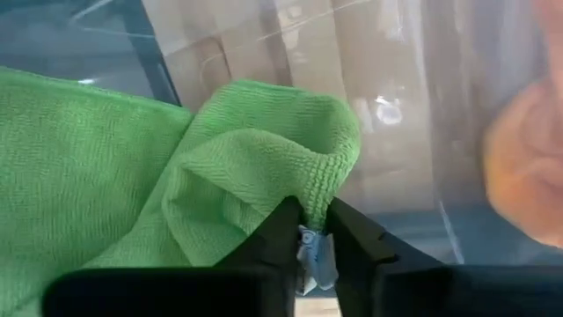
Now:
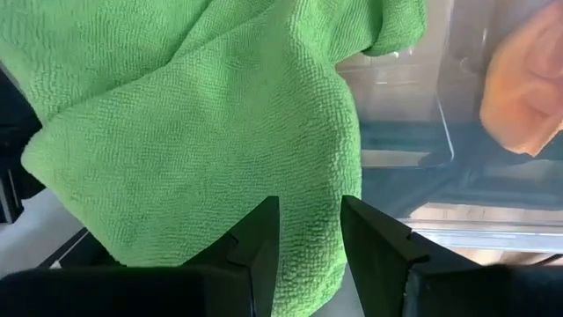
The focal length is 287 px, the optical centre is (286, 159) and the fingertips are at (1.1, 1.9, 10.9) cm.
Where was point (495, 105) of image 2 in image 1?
[502, 188]
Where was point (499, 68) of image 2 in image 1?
[495, 152]
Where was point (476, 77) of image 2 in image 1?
[473, 160]
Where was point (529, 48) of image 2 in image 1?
[522, 128]
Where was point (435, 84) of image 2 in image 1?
[430, 178]
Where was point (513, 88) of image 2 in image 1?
[516, 170]
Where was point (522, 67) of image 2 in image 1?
[520, 148]
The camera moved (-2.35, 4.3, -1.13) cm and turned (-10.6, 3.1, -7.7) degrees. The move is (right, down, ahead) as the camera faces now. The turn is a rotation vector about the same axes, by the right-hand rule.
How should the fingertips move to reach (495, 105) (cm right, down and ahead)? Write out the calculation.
Match in image 1: (502, 188)
Lens distortion: small
Without the rotation = (502, 188) rotated by (10.6, -3.1, 7.7) degrees = (475, 161)
Parallax in y = 161 - 105 = 56 px
Pixels from centre = 161 - 159 = 2 px
Depth = (focal length * move down - pixels from centre * move ahead) / parallax = (287 * 4.3 - 2 * (-1.13)) / 56 = (1234.1 - (-2.26)) / 56 = 1236.36 / 56 = 22.1 cm
Right of the camera ≈ 16.3 cm
Down from the camera ≈ -4.2 cm
Offset = (right, down, depth) - fingertips = (16.3, -4.2, 22.1) - (1.1, 1.9, 10.9) = (15.2, -6.1, 11.2) cm
Would the fingertips close on that exact spot? no
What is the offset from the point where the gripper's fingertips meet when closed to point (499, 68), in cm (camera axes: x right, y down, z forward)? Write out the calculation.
Match in image 1: (495, 152)
Lens distortion: small
Without the rotation = (495, 152) rotated by (10.6, -3.1, 7.7) degrees = (477, 126)
Parallax in y = 126 - 68 = 58 px
Pixels from centre = 126 - 159 = -33 px
Depth = (focal length * move down - pixels from centre * move ahead) / parallax = (287 * 4.3 - (-33) * (-1.13)) / 58 = (1234.1 - 37.29) / 58 = 1196.81 / 58 = 20.6 cm
Right of the camera ≈ 15.5 cm
Down from the camera ≈ -6.6 cm
Offset = (right, down, depth) - fingertips = (15.5, -6.6, 20.6) - (1.1, 1.9, 10.9) = (14.4, -8.5, 9.7) cm
Would the fingertips close on that exact spot? no
